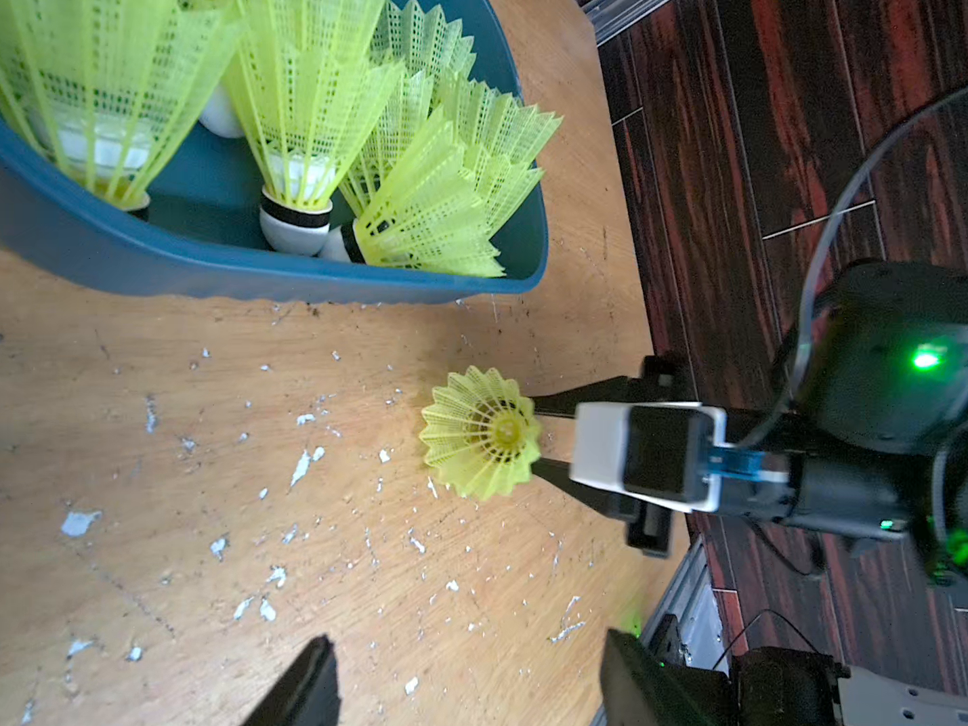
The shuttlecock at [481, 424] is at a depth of 26 centimetres.
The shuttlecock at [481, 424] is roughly 6 centimetres across.
